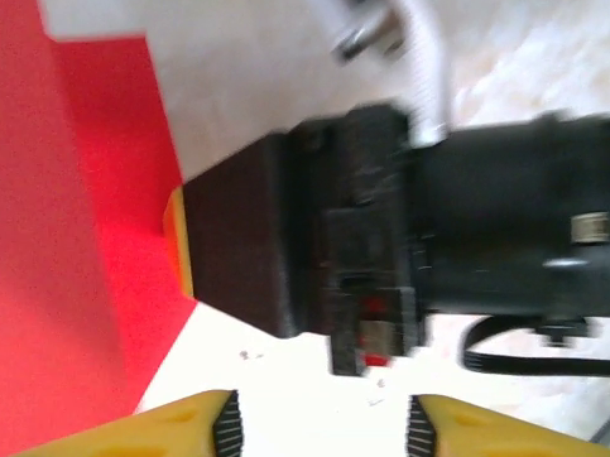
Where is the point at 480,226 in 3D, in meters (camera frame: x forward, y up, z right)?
(0.123, 0.000, 0.044)

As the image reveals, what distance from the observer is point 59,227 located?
0.181m

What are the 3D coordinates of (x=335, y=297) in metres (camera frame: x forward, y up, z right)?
(0.120, -0.017, 0.007)

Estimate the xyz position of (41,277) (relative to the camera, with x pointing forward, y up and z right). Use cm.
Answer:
(17.9, -1.7, -9.4)

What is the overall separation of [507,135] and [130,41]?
0.470ft

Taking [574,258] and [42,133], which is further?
[42,133]

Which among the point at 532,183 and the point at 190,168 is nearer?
the point at 532,183

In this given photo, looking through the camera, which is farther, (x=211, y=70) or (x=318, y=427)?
(x=318, y=427)

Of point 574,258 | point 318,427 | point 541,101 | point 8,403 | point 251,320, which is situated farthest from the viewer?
point 541,101

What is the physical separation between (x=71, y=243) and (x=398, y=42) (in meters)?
0.135

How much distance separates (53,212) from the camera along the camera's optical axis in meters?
0.180

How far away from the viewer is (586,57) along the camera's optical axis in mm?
346

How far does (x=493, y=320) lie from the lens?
0.471 feet

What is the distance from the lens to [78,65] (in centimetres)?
18.3

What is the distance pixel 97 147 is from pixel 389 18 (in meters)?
0.115

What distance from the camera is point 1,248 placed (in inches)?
6.80

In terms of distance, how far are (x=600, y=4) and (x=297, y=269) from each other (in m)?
0.351

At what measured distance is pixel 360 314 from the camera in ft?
0.391

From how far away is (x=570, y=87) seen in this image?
338 mm

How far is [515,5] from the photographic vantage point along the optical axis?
30.5cm

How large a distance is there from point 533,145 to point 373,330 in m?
0.062

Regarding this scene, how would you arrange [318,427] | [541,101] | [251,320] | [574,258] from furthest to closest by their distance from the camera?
[541,101] > [318,427] > [251,320] > [574,258]

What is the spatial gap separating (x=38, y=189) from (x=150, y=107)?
0.051 metres
